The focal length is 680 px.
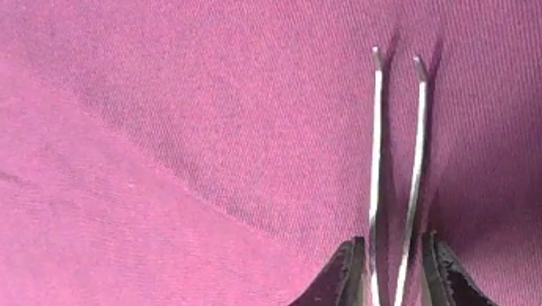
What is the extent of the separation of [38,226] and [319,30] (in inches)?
4.87

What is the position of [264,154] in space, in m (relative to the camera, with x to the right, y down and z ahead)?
(-0.001, 0.000, 0.154)

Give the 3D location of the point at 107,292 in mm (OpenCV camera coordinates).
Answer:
(-49, 43, 220)

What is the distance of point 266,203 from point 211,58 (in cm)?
3.7

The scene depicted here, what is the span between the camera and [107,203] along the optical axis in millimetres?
192

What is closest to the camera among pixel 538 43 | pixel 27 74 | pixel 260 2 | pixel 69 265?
pixel 538 43

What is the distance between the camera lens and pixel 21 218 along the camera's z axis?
217 millimetres

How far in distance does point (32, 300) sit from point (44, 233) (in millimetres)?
42

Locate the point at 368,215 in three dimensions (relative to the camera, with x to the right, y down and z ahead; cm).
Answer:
(2.2, 1.4, 14.9)

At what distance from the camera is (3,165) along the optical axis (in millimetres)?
205

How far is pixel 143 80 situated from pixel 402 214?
0.065 m

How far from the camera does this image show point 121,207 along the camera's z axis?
19.1 cm

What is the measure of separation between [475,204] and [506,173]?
1.1cm

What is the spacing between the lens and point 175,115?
0.160 metres

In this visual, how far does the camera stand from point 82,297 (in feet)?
0.749

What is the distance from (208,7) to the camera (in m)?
0.139

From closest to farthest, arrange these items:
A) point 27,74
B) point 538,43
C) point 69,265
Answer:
point 538,43 < point 27,74 < point 69,265

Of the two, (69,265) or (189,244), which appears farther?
(69,265)

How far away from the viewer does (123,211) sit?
19.1 cm

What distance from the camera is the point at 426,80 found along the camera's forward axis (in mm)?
122

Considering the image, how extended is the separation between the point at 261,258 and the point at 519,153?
0.252ft

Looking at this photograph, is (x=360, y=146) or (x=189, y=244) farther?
(x=189, y=244)

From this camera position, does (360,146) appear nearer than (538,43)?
No
